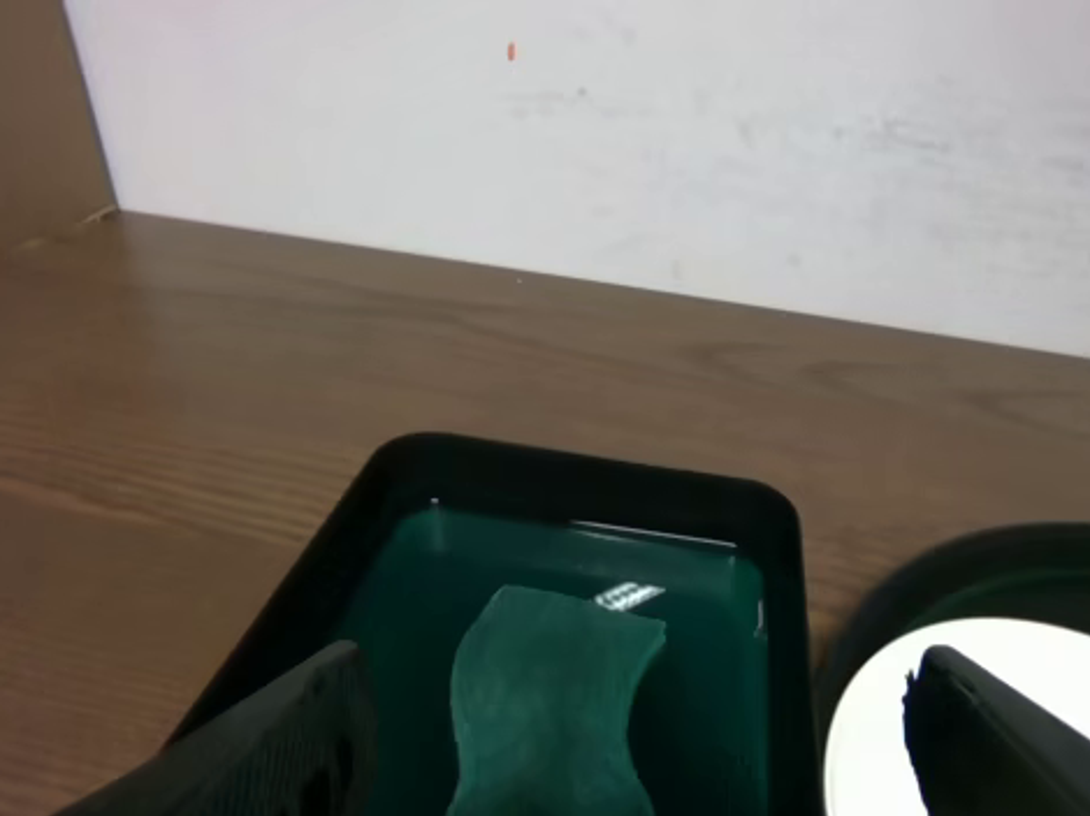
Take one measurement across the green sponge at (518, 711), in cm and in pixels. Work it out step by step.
True size: about 5.7 cm
Opposite edges: (454, 709), (628, 717)
Size in pixels = sqrt((628 - 454)^2 + (717 - 709)^2) = 174 px
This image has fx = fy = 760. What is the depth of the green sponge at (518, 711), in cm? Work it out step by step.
Distance = focal length * true size / size in pixels = 760 * 5.7 / 174 = 24.9 cm
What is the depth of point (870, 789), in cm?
24.7
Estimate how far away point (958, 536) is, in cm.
38.9
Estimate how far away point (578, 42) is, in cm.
51.2
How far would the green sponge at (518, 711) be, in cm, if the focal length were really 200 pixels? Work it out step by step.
Distance = focal length * true size / size in pixels = 200 * 5.7 / 174 = 6.6 cm
